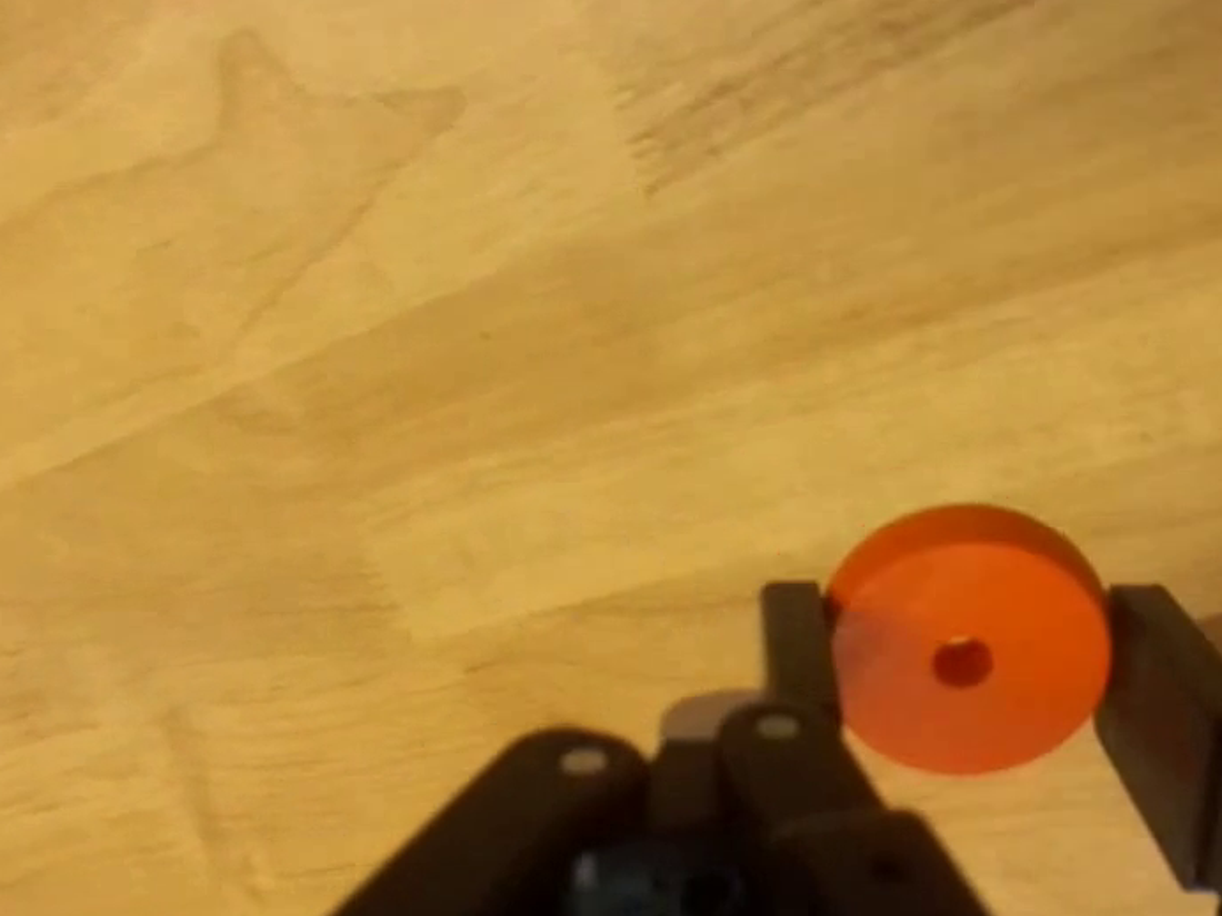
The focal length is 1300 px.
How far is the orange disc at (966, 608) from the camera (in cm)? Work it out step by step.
Actual span ≈ 3.5 cm
Edges: (955, 506), (985, 771)
Span in the image = √((985 − 955)² + (771 − 506)²) = 267 px
Distance = focal length × actual span / span in the image = 1300 × 3.5 / 267 = 17.0 cm
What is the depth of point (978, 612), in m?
0.160
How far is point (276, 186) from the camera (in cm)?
30.1
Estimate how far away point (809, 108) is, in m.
0.243
